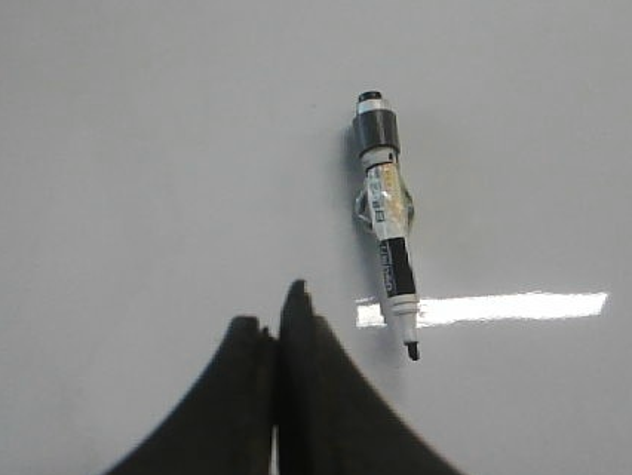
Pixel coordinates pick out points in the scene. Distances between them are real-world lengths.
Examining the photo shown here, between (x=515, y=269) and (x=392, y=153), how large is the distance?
0.284 feet

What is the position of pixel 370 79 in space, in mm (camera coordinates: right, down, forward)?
(30, -87, 400)

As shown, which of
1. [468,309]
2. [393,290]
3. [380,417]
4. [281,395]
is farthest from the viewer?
[468,309]

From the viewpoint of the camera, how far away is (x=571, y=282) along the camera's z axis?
0.377 metres

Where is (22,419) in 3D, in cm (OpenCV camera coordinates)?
(-14.7, 9.1, 36.5)

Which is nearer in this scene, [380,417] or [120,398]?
[380,417]

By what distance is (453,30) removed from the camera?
405 mm

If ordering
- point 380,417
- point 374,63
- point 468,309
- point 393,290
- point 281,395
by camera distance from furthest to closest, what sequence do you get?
point 374,63, point 468,309, point 393,290, point 281,395, point 380,417

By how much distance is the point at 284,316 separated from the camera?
12.6cm

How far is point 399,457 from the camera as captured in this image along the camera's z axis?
0.079m

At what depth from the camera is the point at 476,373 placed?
1.212ft

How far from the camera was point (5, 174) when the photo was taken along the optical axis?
38.9 centimetres

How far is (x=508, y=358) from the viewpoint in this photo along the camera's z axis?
1.216 ft

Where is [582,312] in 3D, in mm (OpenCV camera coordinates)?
(133, 37, 374)

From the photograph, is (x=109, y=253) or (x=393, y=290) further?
(x=109, y=253)

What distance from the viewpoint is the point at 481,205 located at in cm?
38.6

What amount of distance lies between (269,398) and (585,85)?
346mm

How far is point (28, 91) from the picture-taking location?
398 mm

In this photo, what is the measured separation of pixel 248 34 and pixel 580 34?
183mm

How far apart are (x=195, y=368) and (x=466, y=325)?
0.139 m

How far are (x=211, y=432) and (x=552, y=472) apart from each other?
318 millimetres

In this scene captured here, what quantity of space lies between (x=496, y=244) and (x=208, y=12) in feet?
0.670

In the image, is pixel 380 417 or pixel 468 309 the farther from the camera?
pixel 468 309
